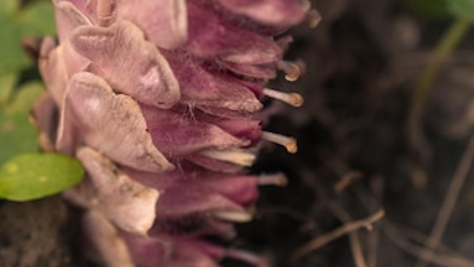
(1) Give me a length estimate for the thin brown stick at x=335, y=235. Give it in millimetres. Return JSON.
Solution: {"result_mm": 13}
(2) For the purple flower and the thin brown stick at x=335, y=235, which is farther from the camera? Return JSON.
Solution: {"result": "thin brown stick"}
